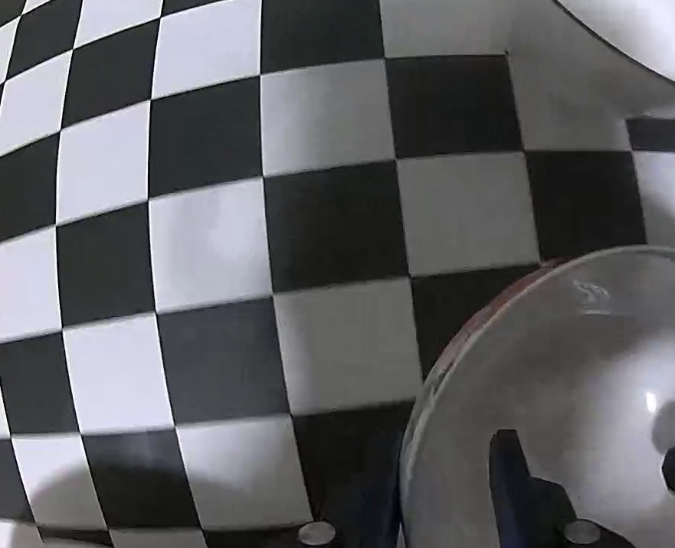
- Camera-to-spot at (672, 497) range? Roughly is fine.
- 116mm.
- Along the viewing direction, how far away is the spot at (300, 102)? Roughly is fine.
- 155mm.
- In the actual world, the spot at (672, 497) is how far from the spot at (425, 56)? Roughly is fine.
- 179mm.
